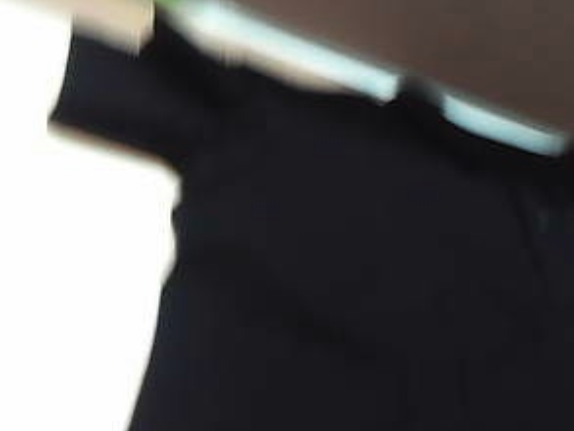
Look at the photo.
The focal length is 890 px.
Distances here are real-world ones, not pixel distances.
Q1. Now find how far the spot at pixel (347, 228) is from the spot at pixel (196, 63). A rough figure will do. Spell it out.
A1. Seven inches

Q2. Of the spot at pixel (426, 155) and the spot at pixel (142, 359), which has the smaller depth?
A2. The spot at pixel (142, 359)

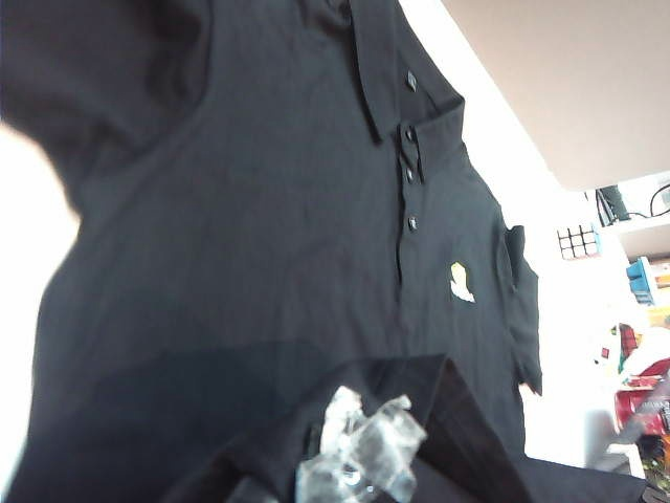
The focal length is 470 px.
Q3. Now find how far the spot at pixel (177, 170) is from the spot at pixel (539, 330). A rough figure will do. Spell it out.
A3. Twenty-three inches

Q4. Of the spot at pixel (538, 153) and the spot at pixel (320, 223), which has the smaller depth?
A4. The spot at pixel (320, 223)

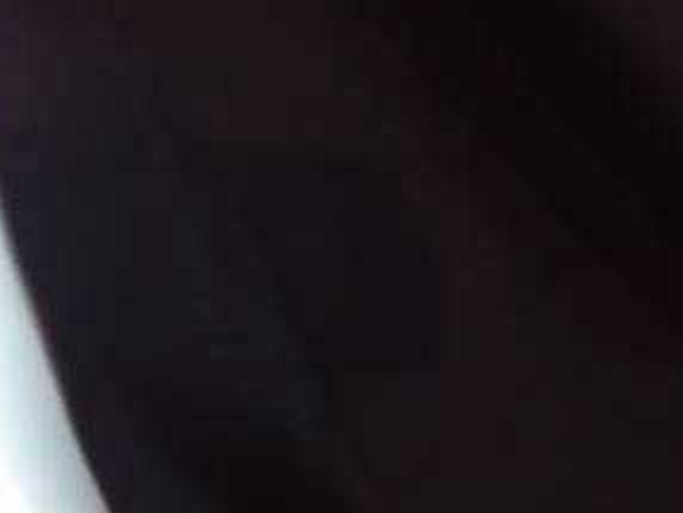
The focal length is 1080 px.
Q5. Now find how far the spot at pixel (29, 382) is from the spot at pixel (662, 156). A rough figure will do. Spell it out.
A5. Three inches

Q6. Of the spot at pixel (662, 156) and the spot at pixel (29, 382), which has the smaller depth?
A6. The spot at pixel (29, 382)

